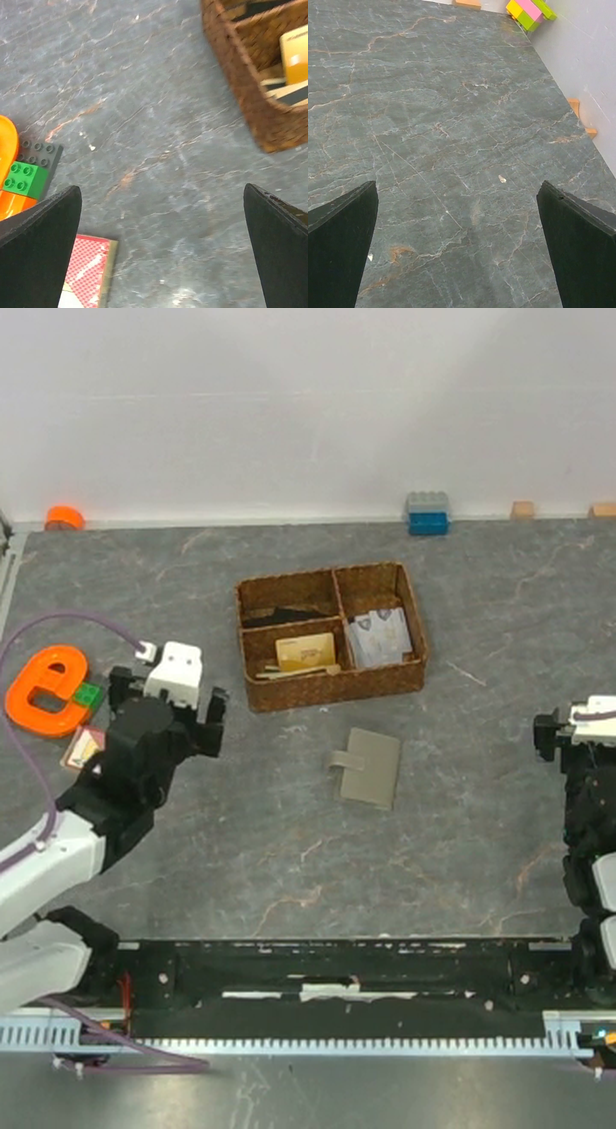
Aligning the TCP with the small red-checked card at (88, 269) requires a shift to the left.
